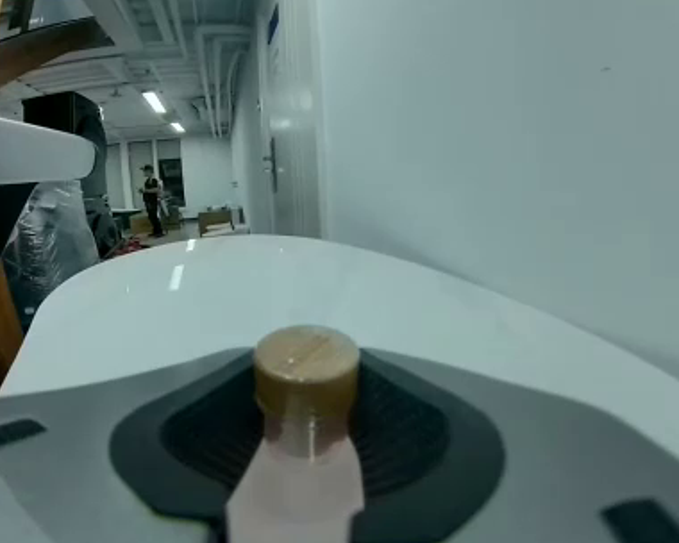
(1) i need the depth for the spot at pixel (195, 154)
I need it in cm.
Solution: Approx. 318.7cm
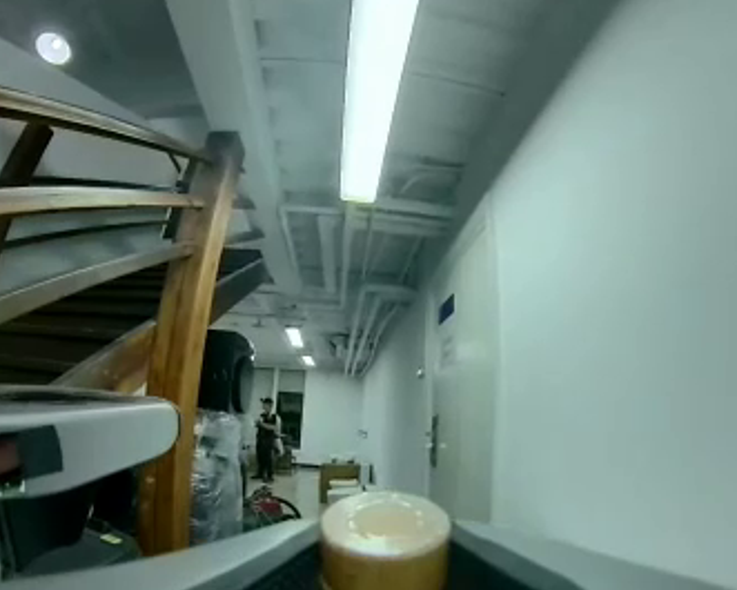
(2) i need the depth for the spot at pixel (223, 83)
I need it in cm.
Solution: Approx. 107.9cm
